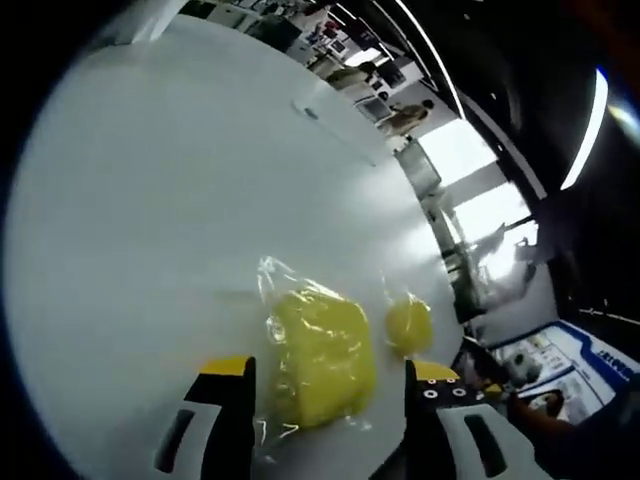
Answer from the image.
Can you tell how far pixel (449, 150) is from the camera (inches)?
Around 116.6 inches
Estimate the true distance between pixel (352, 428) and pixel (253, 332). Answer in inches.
Around 5.6 inches
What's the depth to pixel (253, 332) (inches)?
Around 5.2 inches
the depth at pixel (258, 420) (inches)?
Around 4.1 inches
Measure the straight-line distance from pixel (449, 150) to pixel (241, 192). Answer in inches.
Around 156.8 inches
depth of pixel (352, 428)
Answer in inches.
Around 6.2 inches
